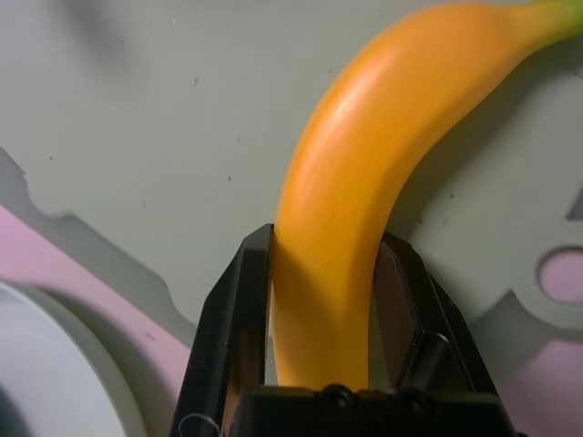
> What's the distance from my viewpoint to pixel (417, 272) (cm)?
10
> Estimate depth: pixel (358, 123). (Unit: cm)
10
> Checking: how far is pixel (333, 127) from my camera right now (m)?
0.10
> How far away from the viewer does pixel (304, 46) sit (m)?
0.14
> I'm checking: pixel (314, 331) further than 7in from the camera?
no
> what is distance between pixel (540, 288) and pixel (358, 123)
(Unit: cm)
8
